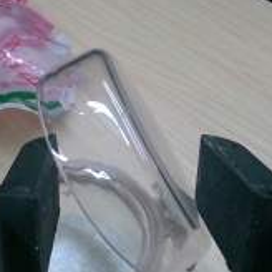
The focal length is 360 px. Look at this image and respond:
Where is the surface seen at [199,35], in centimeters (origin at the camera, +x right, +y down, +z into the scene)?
(7.5, -12.0, 44.4)

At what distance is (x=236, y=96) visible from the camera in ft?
1.22

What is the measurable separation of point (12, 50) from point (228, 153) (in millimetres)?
277

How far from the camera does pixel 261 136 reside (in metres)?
0.34

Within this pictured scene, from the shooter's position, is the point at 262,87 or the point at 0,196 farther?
the point at 262,87

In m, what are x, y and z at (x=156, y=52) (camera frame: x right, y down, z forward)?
(0.022, -0.094, 0.410)

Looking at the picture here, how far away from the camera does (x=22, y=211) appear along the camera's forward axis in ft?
0.23

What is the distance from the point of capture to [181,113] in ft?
1.13

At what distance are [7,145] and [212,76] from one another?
223mm

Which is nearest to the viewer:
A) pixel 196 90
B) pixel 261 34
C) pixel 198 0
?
pixel 196 90

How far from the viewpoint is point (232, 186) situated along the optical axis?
8.5cm

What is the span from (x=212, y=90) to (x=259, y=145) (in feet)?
0.25

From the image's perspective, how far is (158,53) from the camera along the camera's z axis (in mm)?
407

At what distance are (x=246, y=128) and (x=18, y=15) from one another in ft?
0.82

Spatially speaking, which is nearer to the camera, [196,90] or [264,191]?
[264,191]

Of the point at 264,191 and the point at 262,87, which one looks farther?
the point at 262,87

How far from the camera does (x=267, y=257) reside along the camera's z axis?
77 millimetres

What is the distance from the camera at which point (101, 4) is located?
1.538ft

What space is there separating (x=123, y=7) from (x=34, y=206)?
0.44m

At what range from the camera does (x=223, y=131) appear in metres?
0.34

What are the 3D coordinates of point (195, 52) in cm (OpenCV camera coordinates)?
(6.5, -9.5, 41.8)

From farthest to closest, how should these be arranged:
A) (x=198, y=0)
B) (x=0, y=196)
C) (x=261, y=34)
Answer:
(x=198, y=0)
(x=261, y=34)
(x=0, y=196)

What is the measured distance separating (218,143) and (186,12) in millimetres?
414
